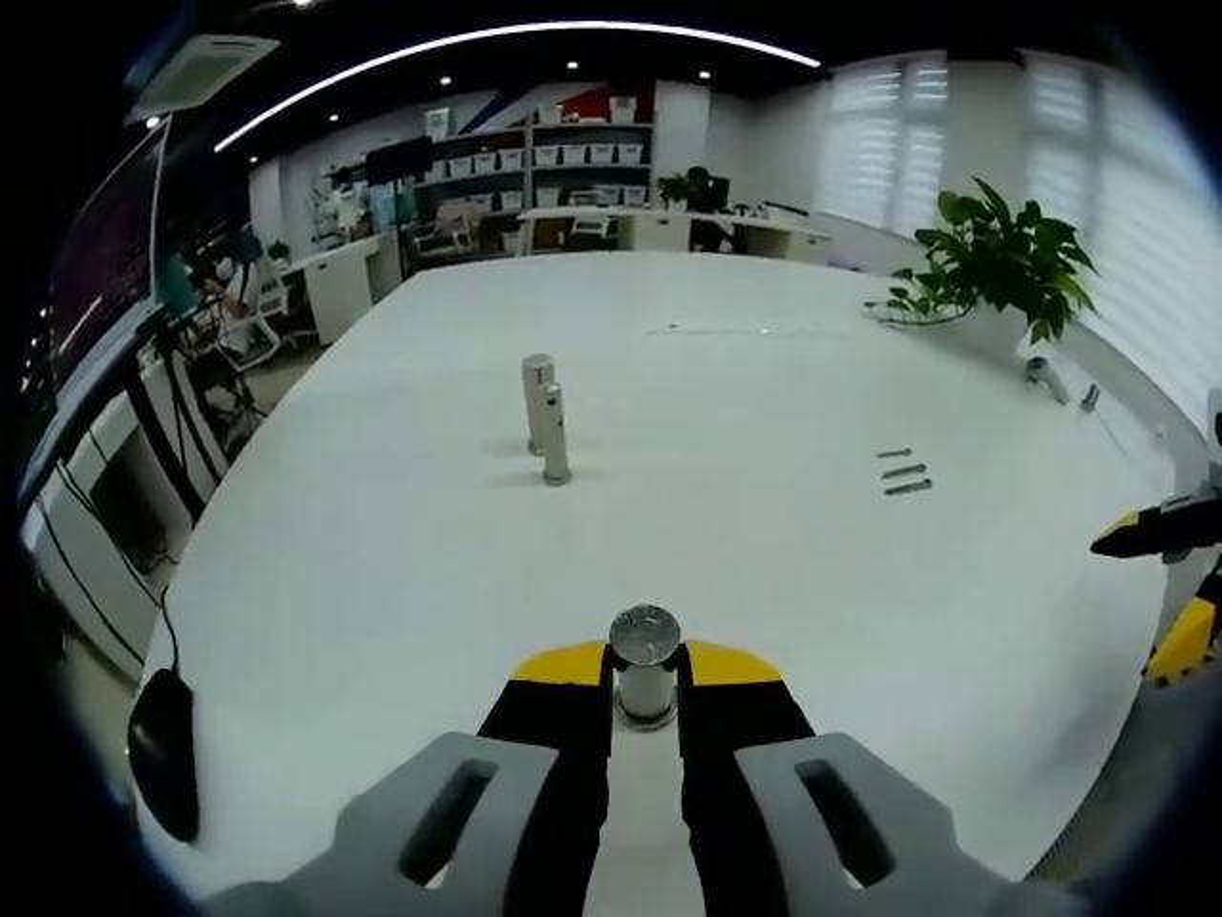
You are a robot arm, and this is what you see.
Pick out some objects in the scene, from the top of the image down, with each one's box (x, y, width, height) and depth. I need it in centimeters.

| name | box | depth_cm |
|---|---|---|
| white storage bin | [535, 145, 24, 21] | 358.6 |
| white storage bin | [500, 149, 23, 21] | 354.0 |
| green potted plant | [657, 172, 34, 36] | 262.6 |
| white storage bin | [622, 185, 27, 21] | 404.2 |
| white desk | [517, 206, 315, 58] | 245.3 |
| white desk | [283, 233, 120, 111] | 225.9 |
| white desk | [141, 252, 1024, 663] | 26.2 |

